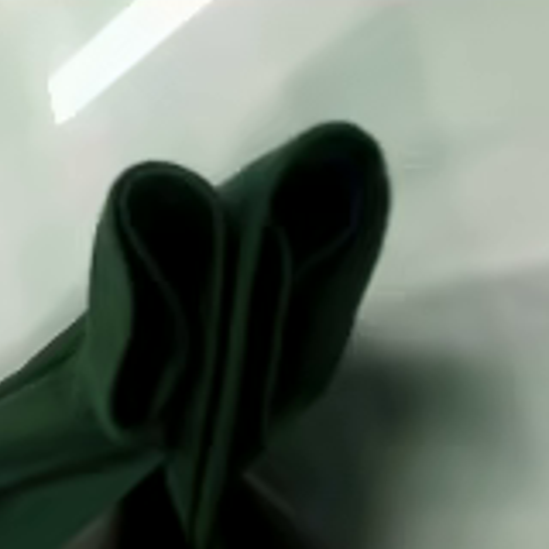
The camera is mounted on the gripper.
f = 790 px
- I'd like the distance from the camera to the surface at [334, 39]. In cm, please. A rough figure will do. Write numbers in words.
- Twenty centimetres.
- What distance is there between the surface at [403, 324] and the surface at [334, 39], in cm? A rough figure will do. Write numbers in words.
- Seven centimetres.
- Let me know the depth of the surface at [399, 495]. In cm, please. A rough figure will do. Write numbers in words.
- Twenty centimetres.
